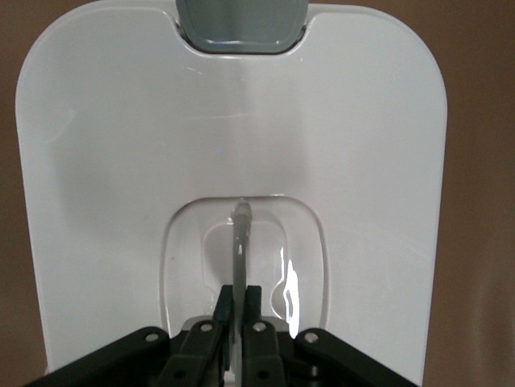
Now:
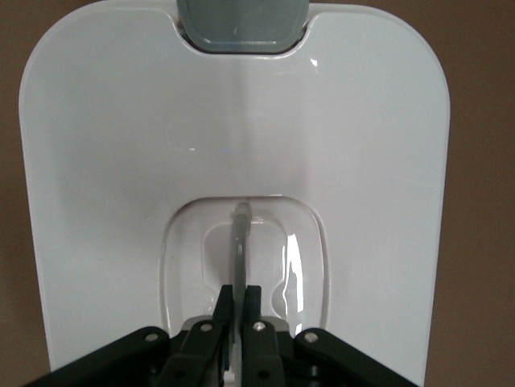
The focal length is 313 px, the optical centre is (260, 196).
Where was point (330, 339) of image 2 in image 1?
on the gripper
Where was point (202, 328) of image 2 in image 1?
on the gripper
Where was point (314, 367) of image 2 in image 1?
on the gripper
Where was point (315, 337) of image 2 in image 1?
on the gripper
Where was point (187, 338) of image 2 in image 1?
on the gripper
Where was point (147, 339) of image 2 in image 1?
on the gripper
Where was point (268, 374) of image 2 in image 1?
on the gripper
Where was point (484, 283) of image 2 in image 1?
out of view
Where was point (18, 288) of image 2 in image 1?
out of view
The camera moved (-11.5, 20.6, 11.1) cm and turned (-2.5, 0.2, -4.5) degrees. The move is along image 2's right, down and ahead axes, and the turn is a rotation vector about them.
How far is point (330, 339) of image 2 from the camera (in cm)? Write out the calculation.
In image 1: it moves with the camera, so can't triangulate
Estimated depth ~ 10.9 cm
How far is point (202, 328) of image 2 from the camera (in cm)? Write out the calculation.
In image 1: it moves with the camera, so can't triangulate
Estimated depth ~ 11.8 cm
